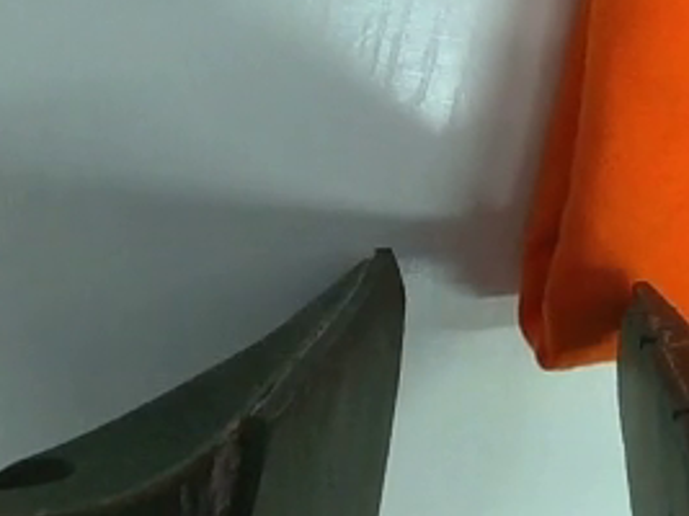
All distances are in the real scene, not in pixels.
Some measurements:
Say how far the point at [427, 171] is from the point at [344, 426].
4.0 centimetres

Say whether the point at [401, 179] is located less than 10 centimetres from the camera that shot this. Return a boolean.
false

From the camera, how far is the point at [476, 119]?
14.6 centimetres

